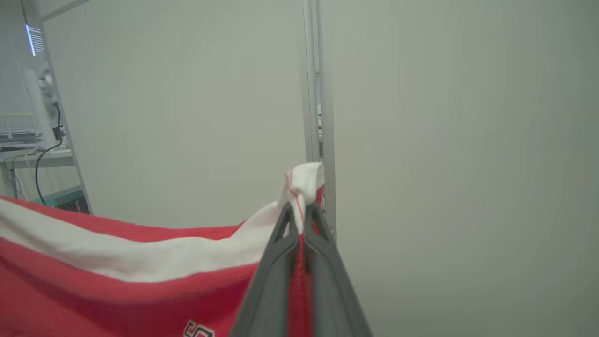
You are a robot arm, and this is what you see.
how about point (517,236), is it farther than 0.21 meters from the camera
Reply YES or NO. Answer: YES
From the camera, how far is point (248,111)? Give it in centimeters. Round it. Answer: Around 63 centimeters
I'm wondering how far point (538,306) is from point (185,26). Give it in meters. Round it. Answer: Around 1.15 meters
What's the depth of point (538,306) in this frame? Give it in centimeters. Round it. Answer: Around 52 centimeters
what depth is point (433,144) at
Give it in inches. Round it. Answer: Around 20 inches
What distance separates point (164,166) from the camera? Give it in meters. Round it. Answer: Around 0.76 meters
